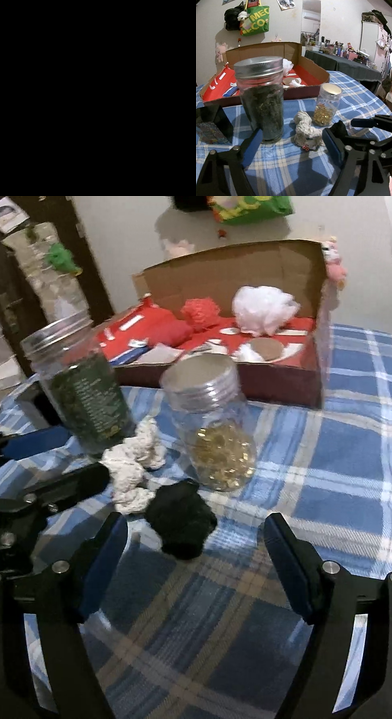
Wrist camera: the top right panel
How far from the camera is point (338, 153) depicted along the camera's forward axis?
6.5cm

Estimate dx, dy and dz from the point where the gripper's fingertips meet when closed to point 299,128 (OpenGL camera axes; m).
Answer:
(0.011, -0.002, -0.007)

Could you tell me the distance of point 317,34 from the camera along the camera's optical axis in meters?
1.128

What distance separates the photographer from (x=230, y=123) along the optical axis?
0.143 metres

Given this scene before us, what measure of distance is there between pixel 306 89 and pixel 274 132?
139mm

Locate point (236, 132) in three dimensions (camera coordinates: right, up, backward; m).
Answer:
(-0.114, -0.066, -0.149)

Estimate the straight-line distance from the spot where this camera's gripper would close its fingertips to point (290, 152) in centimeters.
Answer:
4.2

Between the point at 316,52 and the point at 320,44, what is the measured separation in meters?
0.213

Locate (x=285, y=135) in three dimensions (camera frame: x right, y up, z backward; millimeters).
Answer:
(-15, -67, -155)

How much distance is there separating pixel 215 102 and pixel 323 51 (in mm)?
1277

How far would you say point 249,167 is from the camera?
98 mm

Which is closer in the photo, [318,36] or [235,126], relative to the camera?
[235,126]

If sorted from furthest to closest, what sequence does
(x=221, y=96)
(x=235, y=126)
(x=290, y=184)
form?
(x=221, y=96) → (x=235, y=126) → (x=290, y=184)

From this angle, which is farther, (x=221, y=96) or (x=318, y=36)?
(x=318, y=36)

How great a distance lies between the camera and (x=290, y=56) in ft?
1.382

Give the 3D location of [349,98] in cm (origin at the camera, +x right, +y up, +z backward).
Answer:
(19.0, 0.2, -27.5)

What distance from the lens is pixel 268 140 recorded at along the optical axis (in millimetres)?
129

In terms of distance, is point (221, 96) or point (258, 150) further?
point (221, 96)

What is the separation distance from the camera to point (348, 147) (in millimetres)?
68

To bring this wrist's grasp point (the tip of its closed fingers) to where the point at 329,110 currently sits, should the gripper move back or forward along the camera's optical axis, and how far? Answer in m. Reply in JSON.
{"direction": "forward", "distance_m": 0.029}

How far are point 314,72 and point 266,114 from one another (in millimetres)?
248

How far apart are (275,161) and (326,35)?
1.604m

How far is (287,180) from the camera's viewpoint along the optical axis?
0.089 meters

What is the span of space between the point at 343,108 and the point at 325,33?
56.16 inches

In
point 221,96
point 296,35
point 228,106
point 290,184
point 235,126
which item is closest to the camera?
point 290,184

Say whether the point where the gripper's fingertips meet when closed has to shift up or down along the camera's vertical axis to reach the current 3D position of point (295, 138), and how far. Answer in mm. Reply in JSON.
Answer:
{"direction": "down", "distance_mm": 23}

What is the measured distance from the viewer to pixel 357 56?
3.800 feet
